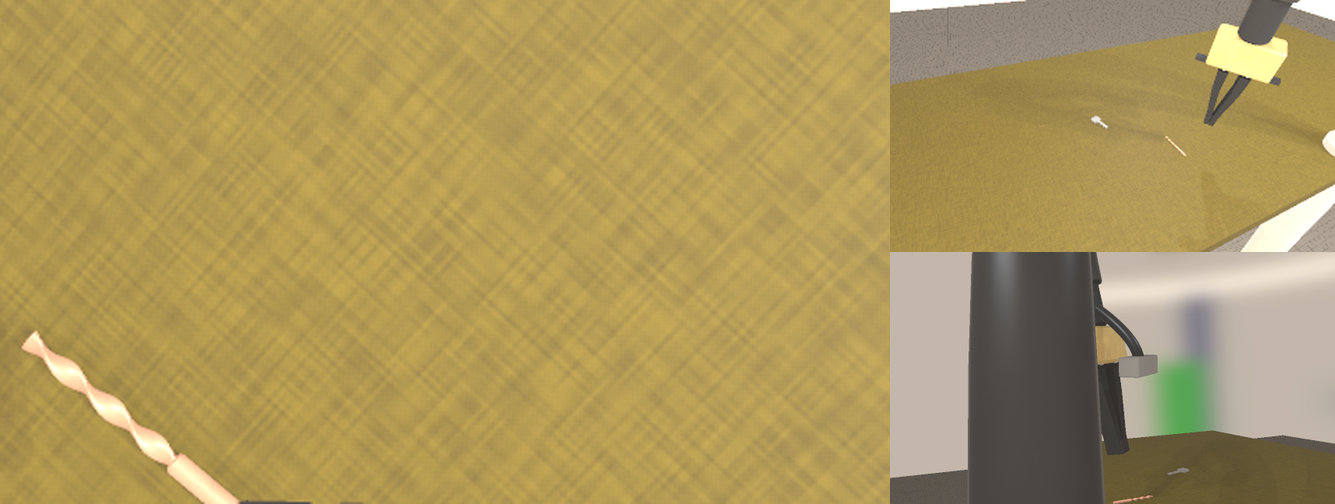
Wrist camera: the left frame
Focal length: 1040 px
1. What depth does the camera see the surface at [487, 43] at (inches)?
The camera is 6.9 in from the surface at [487, 43].
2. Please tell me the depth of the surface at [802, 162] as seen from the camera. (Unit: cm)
Roughly 17.2 cm from the viewpoint.
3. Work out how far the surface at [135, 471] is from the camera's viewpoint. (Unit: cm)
Roughly 19.0 cm from the viewpoint.
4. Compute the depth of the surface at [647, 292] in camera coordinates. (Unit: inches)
7.0 in or so.
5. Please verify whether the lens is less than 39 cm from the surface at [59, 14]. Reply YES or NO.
YES.
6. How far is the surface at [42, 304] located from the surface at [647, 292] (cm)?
Best guess: 10.8 cm.
